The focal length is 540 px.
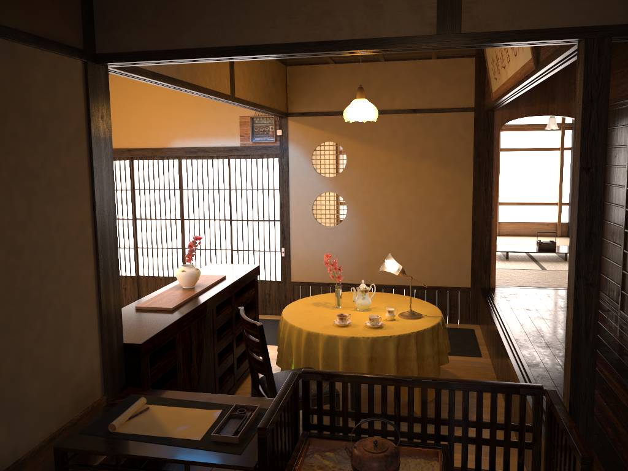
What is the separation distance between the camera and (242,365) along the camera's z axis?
4.69 meters

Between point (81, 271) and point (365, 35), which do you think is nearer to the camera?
point (365, 35)

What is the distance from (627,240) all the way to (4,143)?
500 centimetres

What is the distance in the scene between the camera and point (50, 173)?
94.5 inches

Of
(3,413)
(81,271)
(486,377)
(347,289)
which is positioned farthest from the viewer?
(347,289)

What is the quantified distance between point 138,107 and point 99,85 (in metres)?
4.34

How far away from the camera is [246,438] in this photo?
7.61 ft

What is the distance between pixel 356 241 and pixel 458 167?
145 centimetres

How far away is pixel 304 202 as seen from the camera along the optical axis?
6.57m

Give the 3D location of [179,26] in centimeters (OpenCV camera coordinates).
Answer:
(-64, -93, 260)

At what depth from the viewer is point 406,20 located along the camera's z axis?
2390 millimetres

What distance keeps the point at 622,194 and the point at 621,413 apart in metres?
2.72

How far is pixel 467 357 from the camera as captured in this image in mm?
5300

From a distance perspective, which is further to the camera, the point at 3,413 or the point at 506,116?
the point at 506,116

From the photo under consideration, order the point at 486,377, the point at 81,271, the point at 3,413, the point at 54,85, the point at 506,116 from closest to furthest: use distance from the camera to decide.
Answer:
the point at 3,413, the point at 54,85, the point at 81,271, the point at 486,377, the point at 506,116

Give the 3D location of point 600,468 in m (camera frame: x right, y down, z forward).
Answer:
(1.40, 1.21, 2.65)

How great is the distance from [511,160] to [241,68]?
426 inches

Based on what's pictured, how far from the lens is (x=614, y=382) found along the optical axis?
143 inches

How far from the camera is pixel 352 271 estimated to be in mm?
6551

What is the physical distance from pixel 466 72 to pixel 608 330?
3.04 metres

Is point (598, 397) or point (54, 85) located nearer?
point (54, 85)

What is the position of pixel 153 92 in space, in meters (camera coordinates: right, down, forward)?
(-2.01, -1.59, 6.79)

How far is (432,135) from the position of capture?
6.18 metres
